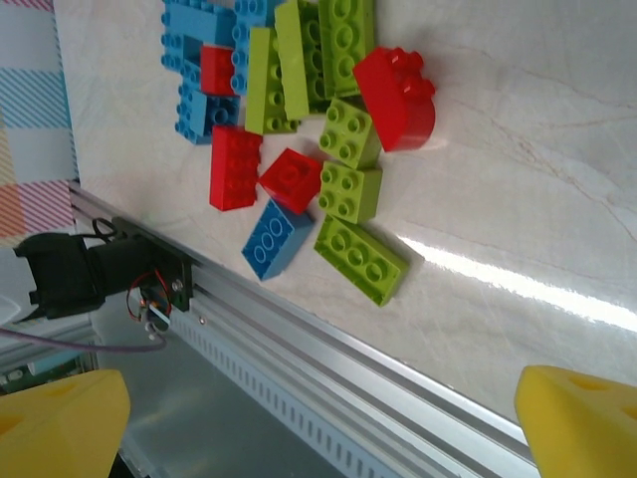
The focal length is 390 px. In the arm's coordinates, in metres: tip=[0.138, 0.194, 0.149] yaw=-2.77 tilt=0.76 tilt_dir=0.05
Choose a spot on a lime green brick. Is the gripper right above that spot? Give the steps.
Lime green brick: pixel (372, 268)
Where the gripper would land: (511, 258)
Error right in the picture ≈ -0.079 m
Error up in the picture ≈ -0.020 m
Picture right, in the arm's axes = (cos(yaw), sin(yaw)) = (cos(-2.77), sin(-2.77)) = (-0.932, -0.363)
Picture up, in the arm's axes = (-sin(yaw), cos(yaw)) = (0.363, -0.932)
Move = error right * picture right + error up * picture up = -0.079 * (-0.932, -0.363) + (-0.020) * (0.363, -0.932) = (0.066, 0.047) m
New position = tip + move = (0.138, 0.194) + (0.066, 0.047) = (0.204, 0.241) m
Length of the move = sqrt(0.066^2 + 0.047^2) = 0.081 m
Lined up (within 0.02 m)? 0.081 >= 0.02, so no
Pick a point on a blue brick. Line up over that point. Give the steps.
Blue brick: pixel (282, 231)
Where the gripper would land: (511, 258)
Error right in the picture ≈ -0.146 m
Error up in the picture ≈ -0.002 m
Picture right, in the arm's axes = (cos(yaw), sin(yaw)) = (cos(-2.77), sin(-2.77)) = (-0.932, -0.363)
Picture up, in the arm's axes = (-sin(yaw), cos(yaw)) = (0.363, -0.932)
Move = error right * picture right + error up * picture up = -0.146 * (-0.932, -0.363) + (-0.002) * (0.363, -0.932) = (0.135, 0.055) m
New position = tip + move = (0.138, 0.194) + (0.135, 0.055) = (0.273, 0.249) m
Length of the move = sqrt(0.135^2 + 0.055^2) = 0.146 m
Already lined up (within 0.02 m)? 0.146 >= 0.02, so no
